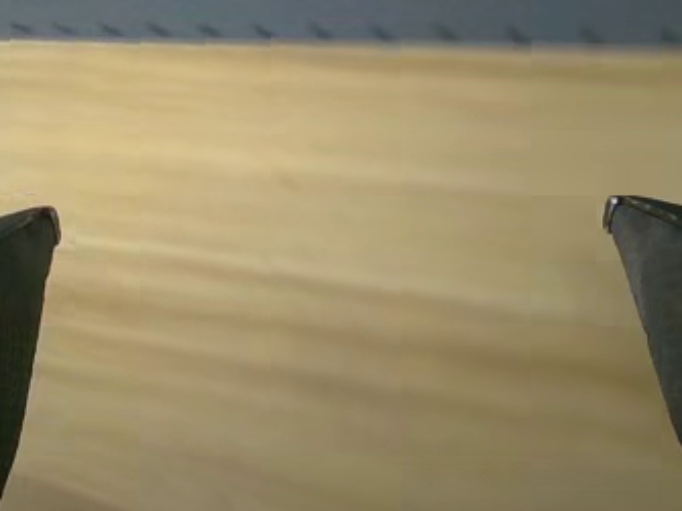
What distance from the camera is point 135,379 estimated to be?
0.220 meters

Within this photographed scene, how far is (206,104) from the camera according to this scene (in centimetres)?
26.9

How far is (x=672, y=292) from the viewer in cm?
9.5

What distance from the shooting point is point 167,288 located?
0.235 metres

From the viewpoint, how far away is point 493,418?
0.196 meters

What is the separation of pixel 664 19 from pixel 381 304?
12.8cm

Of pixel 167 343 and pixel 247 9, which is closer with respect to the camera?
pixel 167 343

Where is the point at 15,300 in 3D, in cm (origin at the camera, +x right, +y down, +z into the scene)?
(-3.6, 0.5, 8.7)

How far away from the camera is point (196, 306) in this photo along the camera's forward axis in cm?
23.0

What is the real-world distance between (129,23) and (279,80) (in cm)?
8.5

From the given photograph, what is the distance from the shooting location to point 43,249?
0.100 meters

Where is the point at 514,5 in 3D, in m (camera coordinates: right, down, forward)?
(0.057, -0.082, 0.260)

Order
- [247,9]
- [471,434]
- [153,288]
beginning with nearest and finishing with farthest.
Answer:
[471,434] < [153,288] < [247,9]

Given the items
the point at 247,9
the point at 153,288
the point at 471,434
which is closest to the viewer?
the point at 471,434

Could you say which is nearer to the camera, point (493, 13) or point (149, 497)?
point (149, 497)

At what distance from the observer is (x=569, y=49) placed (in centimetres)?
27.0

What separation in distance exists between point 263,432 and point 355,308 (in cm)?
4.1

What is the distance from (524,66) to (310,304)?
102 mm

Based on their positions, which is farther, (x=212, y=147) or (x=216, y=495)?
(x=212, y=147)

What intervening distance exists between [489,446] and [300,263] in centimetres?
7.3

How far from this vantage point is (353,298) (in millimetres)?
223

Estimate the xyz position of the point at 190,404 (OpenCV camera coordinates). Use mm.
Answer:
(-40, 39, 213)
